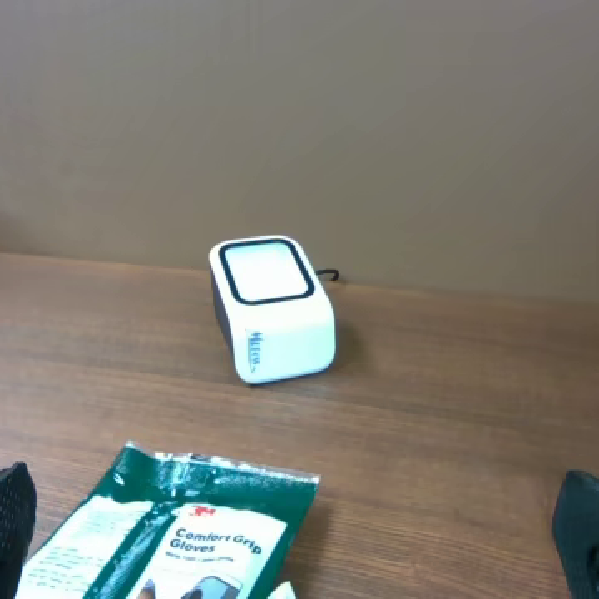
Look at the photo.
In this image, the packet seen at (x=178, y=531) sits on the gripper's left.
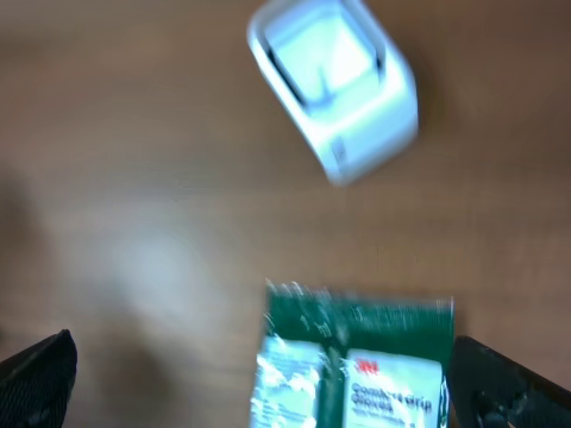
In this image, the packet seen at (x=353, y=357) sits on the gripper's right.
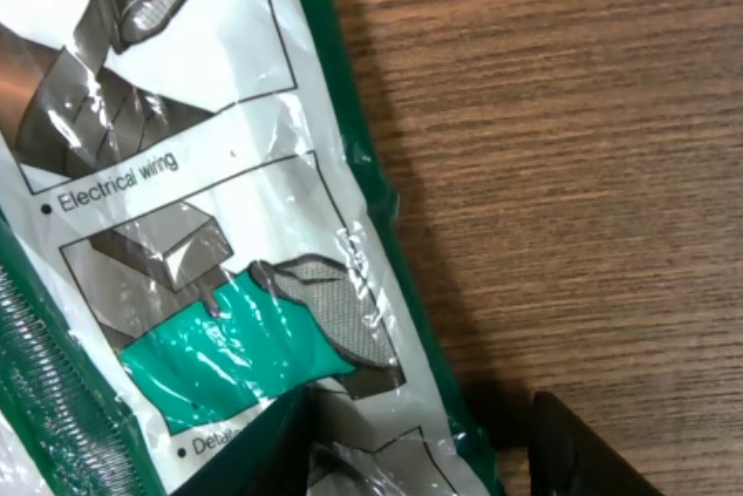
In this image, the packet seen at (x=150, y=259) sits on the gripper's left.
